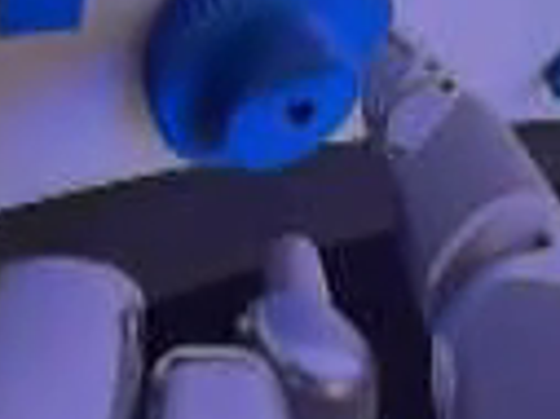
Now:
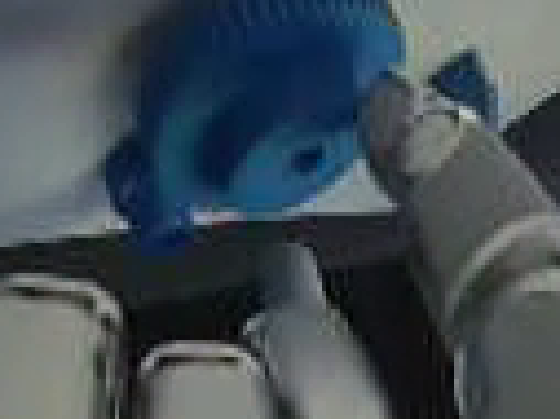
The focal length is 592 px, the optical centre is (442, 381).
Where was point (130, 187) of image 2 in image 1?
out of view
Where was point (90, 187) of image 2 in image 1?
[530, 80]
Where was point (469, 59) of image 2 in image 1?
out of view
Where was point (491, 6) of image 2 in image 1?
out of view
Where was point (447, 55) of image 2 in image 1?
out of view
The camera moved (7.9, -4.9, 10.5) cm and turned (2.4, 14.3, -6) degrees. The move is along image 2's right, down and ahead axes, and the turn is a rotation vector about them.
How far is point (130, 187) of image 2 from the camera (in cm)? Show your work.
Match in image 1: out of view, so can't triangulate
Estimated depth ≈ 12.7 cm
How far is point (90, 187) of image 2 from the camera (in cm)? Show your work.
Match in image 1: (530, 80)
Lens distortion: too large to triangulate
Estimated depth ≈ 13.6 cm
